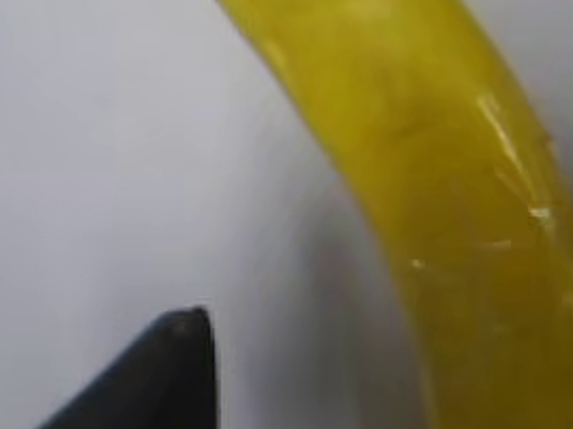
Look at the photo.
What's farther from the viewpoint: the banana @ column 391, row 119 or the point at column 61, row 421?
The banana @ column 391, row 119.
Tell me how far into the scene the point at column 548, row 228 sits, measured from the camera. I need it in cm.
13.1 cm.
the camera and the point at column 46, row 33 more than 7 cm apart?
Yes.
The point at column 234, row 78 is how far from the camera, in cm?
15.1 cm.
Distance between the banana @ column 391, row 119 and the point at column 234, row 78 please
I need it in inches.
1.1 in.
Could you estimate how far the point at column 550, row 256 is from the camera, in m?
0.132 m.
